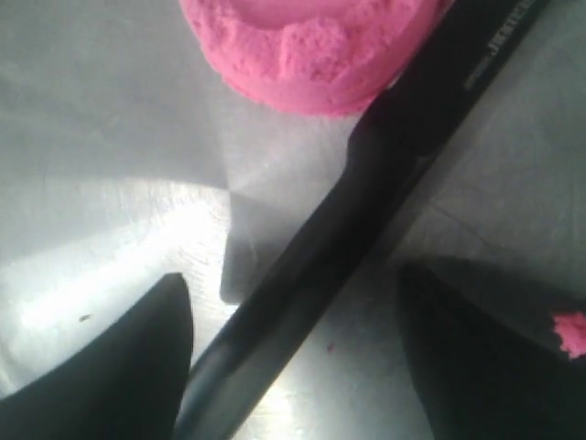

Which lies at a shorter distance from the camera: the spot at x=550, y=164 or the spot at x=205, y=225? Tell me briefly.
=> The spot at x=550, y=164, it seems.
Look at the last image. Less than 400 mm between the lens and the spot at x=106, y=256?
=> Yes.
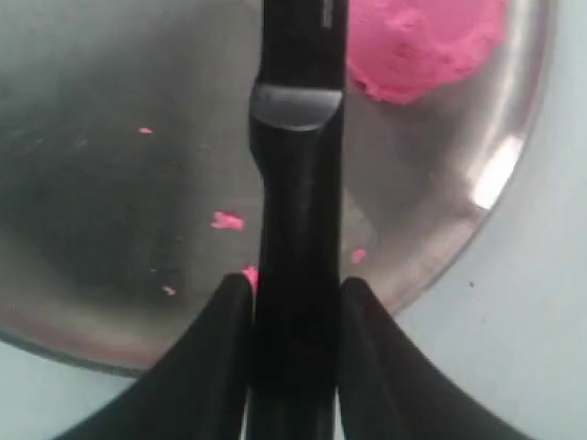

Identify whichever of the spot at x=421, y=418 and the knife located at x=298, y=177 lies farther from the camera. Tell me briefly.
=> The knife located at x=298, y=177.
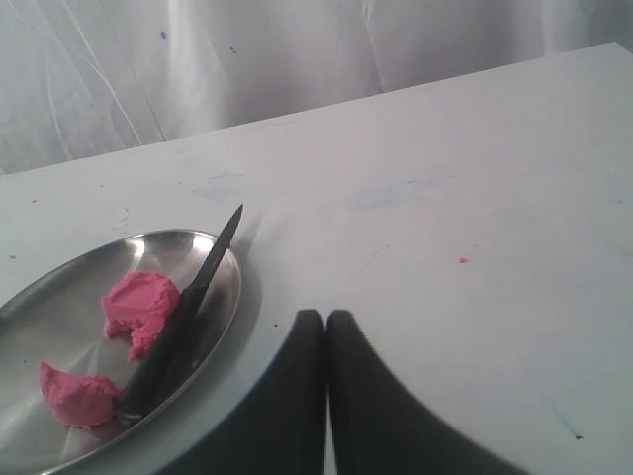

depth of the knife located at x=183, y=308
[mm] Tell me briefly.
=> I'd say 404 mm.
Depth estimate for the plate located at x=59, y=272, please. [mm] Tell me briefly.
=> 494 mm, roughly.
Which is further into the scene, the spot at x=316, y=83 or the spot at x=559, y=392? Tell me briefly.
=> the spot at x=316, y=83
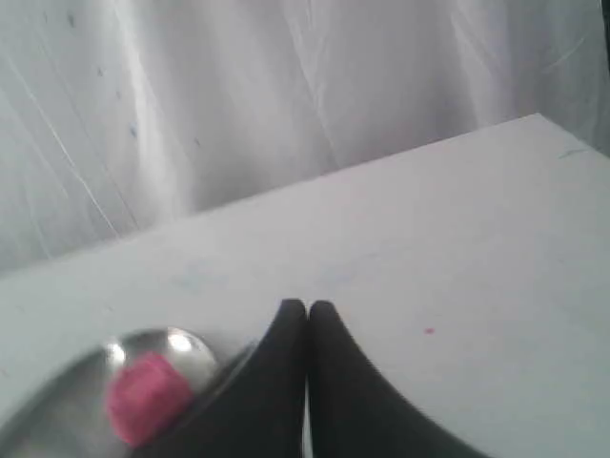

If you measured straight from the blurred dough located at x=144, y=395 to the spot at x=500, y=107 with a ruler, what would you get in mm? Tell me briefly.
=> The distance is about 631 mm.
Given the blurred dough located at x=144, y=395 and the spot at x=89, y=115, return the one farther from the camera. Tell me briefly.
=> The spot at x=89, y=115, I'd say.
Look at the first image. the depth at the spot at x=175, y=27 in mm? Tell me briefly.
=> Roughly 146 mm.
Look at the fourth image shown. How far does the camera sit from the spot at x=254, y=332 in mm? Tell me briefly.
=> About 489 mm.
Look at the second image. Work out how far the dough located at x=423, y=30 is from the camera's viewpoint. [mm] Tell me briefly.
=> It's 179 mm away.
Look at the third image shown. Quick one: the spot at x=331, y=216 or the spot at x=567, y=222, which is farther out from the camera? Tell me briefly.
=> The spot at x=331, y=216.
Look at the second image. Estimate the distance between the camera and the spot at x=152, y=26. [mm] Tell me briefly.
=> It's about 182 mm away.
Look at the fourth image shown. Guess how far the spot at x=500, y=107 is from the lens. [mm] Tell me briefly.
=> That's 731 mm.
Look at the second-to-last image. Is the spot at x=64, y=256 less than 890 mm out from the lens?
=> Yes.
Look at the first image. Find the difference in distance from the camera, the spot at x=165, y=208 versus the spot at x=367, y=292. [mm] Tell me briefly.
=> The gap is 20 mm.
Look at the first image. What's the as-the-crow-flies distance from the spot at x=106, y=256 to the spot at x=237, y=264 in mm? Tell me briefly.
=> Straight line: 49 mm.
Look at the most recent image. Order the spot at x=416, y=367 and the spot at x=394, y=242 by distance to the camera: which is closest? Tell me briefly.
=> It's the spot at x=416, y=367.
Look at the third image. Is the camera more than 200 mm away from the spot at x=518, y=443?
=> Yes.
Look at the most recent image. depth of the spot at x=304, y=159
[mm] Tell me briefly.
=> The camera is 791 mm from the spot at x=304, y=159.
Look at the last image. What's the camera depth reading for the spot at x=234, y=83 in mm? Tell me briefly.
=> I'd estimate 737 mm.
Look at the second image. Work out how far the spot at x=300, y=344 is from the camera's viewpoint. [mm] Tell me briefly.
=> Around 110 mm.
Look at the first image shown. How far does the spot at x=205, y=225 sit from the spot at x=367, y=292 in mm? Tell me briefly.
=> Estimated: 56 mm.
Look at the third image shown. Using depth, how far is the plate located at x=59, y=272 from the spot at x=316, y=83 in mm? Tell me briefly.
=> I get 455 mm.
